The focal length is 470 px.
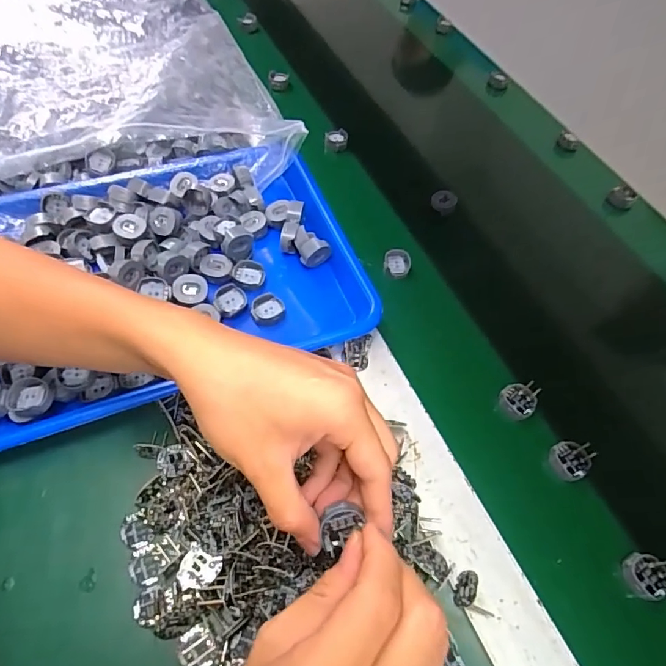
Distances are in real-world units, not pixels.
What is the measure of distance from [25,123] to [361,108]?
95.0 centimetres

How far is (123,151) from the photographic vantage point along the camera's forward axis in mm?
483

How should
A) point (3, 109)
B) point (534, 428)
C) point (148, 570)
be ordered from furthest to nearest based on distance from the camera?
point (3, 109) > point (534, 428) > point (148, 570)

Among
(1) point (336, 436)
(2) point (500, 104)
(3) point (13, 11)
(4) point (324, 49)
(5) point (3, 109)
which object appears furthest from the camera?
(4) point (324, 49)

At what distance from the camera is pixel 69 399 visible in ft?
1.17

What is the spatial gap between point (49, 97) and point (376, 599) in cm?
52.5

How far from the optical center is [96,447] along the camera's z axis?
1.141 feet

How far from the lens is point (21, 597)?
0.30 metres

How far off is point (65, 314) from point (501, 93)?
2.091 ft

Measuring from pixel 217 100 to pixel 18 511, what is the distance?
0.40m

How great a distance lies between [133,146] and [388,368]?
1.150ft

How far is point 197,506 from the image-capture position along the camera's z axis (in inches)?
12.89

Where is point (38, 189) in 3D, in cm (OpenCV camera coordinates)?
(-27.4, -13.4, 44.0)

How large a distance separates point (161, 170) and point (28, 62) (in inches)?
8.39

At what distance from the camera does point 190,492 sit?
333mm

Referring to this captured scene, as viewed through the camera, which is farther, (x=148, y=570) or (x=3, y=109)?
(x=3, y=109)

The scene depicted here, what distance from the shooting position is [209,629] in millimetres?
291

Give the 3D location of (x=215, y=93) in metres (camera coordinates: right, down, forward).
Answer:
(-0.117, -0.239, 0.473)

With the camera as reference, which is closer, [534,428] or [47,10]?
[534,428]

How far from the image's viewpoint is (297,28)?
1.15m

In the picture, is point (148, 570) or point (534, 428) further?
point (534, 428)

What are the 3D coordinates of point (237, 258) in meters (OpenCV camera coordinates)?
(-0.086, -0.068, 0.430)

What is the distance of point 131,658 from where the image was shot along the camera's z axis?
29.1 cm
